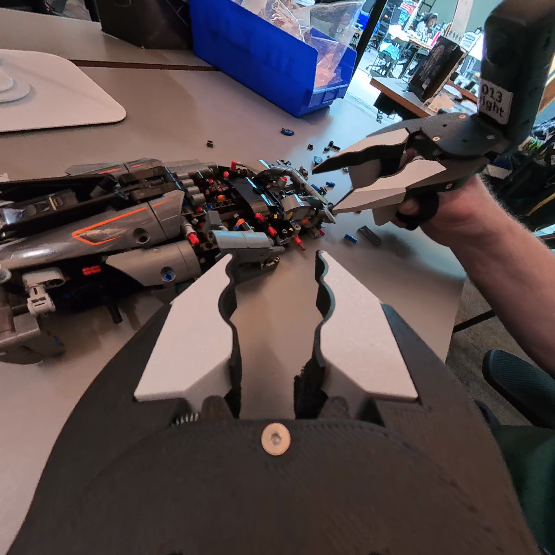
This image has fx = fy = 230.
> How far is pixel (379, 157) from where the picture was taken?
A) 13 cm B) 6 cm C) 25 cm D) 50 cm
C
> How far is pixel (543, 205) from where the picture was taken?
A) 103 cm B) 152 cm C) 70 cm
B
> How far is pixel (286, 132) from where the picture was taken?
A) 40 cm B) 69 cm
A
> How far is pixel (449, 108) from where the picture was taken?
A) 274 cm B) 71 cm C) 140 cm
C
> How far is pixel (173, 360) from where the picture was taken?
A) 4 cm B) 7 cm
B
